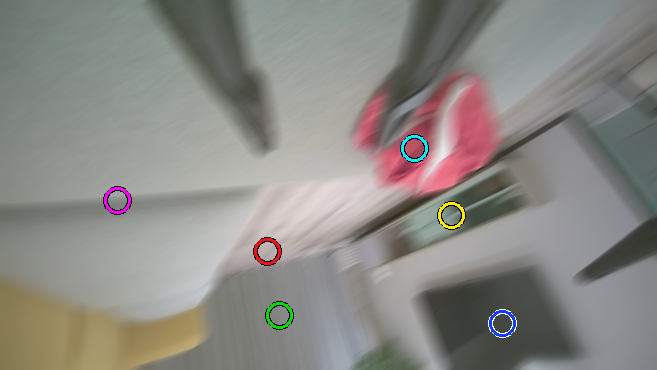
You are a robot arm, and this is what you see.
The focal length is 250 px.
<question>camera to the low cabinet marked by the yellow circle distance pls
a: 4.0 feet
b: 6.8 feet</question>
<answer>b</answer>
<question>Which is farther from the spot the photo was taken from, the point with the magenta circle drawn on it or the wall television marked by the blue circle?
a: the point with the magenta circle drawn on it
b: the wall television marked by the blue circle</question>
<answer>b</answer>
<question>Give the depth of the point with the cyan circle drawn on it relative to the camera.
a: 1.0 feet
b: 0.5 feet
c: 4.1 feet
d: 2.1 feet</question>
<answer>a</answer>
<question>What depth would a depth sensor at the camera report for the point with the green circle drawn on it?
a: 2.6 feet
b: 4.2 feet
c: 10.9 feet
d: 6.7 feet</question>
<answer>c</answer>
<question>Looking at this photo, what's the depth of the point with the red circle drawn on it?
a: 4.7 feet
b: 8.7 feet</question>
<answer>b</answer>
